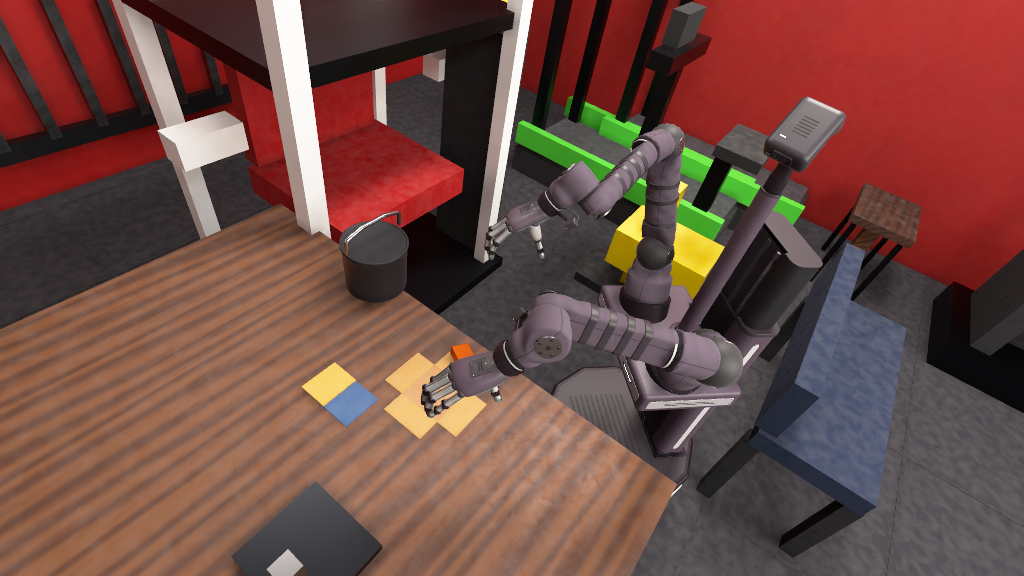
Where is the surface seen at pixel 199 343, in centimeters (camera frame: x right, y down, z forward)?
(-79.8, 14.2, 127.5)

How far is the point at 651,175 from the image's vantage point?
1.407 meters

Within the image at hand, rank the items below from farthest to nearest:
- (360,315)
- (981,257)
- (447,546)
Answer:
(981,257) → (360,315) → (447,546)

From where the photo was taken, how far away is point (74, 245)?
253.9 cm

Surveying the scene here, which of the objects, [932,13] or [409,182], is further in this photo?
[932,13]

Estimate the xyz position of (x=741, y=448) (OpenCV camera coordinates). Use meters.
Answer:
(0.848, 0.593, 1.845)

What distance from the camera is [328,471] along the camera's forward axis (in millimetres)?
1099

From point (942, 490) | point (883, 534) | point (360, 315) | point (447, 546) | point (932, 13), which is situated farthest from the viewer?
point (932, 13)

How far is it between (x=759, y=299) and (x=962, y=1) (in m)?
2.788

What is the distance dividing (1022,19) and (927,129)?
64.8 centimetres

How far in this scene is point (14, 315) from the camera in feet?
7.242

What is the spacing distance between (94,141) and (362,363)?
2.662 metres

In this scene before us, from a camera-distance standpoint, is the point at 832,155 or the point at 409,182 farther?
the point at 832,155

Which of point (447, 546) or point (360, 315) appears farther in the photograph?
point (360, 315)

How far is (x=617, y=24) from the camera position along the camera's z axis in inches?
154.02

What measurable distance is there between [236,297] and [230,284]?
58 millimetres

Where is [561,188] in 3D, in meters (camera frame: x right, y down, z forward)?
(0.114, -0.230, 1.154)

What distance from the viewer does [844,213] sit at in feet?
11.927

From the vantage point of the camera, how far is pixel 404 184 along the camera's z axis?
2.184 metres

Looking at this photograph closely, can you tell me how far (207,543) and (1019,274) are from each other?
12.661ft

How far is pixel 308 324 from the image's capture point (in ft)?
4.492

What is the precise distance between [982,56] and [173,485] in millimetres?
4163

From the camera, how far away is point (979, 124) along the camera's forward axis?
116.67 inches
